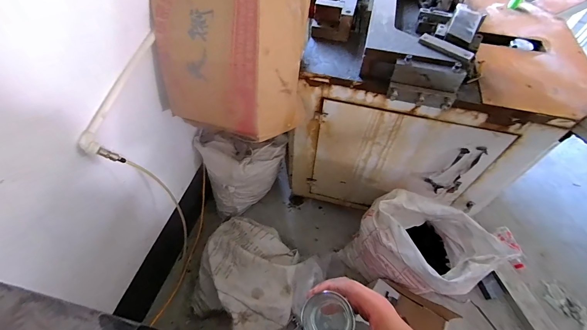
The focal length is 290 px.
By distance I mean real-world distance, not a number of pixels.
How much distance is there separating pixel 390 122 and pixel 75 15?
3.262ft

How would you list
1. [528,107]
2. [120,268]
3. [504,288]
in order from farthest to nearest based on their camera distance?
[504,288], [120,268], [528,107]

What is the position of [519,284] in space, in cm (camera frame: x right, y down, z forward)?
(116.3, 61.5, 147.4)

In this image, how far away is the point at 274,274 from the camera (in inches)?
50.31

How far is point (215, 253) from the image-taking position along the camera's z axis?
1.363 meters

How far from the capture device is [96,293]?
3.033 feet

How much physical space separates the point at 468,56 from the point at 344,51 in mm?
394

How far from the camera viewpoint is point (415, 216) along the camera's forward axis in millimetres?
1141

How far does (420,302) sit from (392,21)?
44.91 inches

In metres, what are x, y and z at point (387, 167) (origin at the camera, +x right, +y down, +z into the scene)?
(0.417, 0.011, 1.271)

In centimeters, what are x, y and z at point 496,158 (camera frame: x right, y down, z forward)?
(75.1, -2.5, 105.7)

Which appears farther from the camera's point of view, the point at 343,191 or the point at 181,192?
the point at 343,191

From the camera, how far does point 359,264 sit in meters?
1.448

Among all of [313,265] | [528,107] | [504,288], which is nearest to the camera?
[528,107]

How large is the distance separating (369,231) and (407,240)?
195 mm

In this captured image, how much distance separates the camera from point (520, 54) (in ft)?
3.506

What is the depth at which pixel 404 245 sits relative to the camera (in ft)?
3.278

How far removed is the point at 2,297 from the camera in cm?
49.6

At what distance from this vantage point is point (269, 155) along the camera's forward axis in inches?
54.12

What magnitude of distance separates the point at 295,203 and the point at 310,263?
46.1 centimetres

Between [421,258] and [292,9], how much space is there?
35.24 inches

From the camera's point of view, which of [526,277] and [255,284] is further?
[526,277]

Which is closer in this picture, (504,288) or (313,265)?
(313,265)
